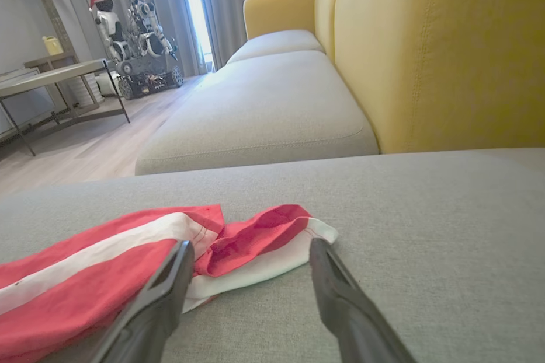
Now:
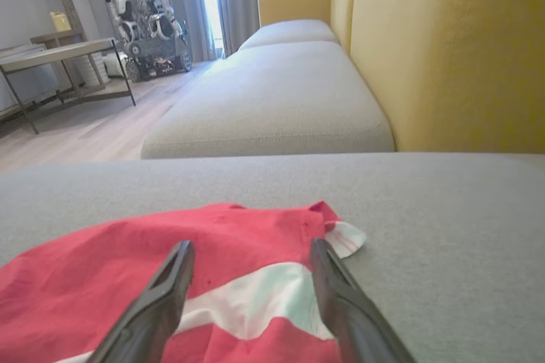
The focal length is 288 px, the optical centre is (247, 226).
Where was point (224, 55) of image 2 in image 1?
[214, 69]
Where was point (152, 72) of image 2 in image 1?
[145, 89]
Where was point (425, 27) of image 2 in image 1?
[396, 35]
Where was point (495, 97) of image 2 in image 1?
[467, 97]
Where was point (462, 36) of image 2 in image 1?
[431, 41]
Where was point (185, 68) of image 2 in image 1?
[176, 83]
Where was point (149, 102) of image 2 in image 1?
[143, 118]
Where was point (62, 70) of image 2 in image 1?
[56, 92]
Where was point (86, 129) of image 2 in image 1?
[82, 149]
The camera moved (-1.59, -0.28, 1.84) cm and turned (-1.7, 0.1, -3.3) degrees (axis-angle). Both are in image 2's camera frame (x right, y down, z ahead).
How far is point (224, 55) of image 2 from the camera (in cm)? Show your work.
Same point in image 1: (214, 69)
Lens distortion: small
Corrected for the turn = (214, 69) rotated by (1.7, -0.1, 3.3) degrees = (222, 56)
Parallax in x = 222 − 224 = -2 px, too small to triangulate
Estimated depth ≈ 345.1 cm
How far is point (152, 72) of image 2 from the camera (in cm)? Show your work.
Same point in image 1: (145, 89)
Lens distortion: small
Corrected for the turn = (145, 89) rotated by (1.7, -0.1, 3.3) degrees = (151, 72)
Parallax in x = 151 − 152 = -1 px, too small to triangulate
Estimated depth ≈ 305.3 cm
